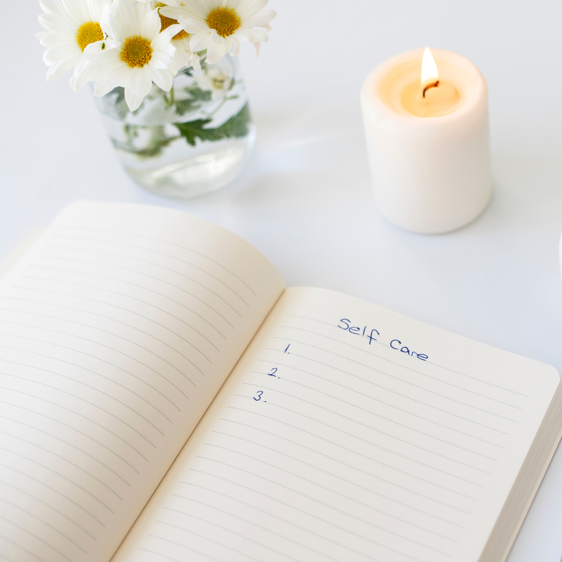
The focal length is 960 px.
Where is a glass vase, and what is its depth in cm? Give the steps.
Position in the image: (184, 131)
Edge pixels: (118, 152), (248, 109)
Apparent span = sqrt((248 - 118)^2 + (152 - 109)^2) = 137 px
Physical span ≈ 7.9 cm
Depth = focal length * physical span / apparent span = 960 * 7.9 / 137 = 55.4 cm
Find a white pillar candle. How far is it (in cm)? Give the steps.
Position in the image: (428, 140)
Edge pixels: (419, 51), (437, 233)
Apparent span = sqrt((437 - 419)^2 + (233 - 51)^2) = 183 px
Physical span ≈ 9.7 cm
Depth = focal length * physical span / apparent span = 960 * 9.7 / 183 = 50.9 cm
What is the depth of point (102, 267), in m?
0.50
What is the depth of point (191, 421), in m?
0.47
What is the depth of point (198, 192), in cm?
57.4
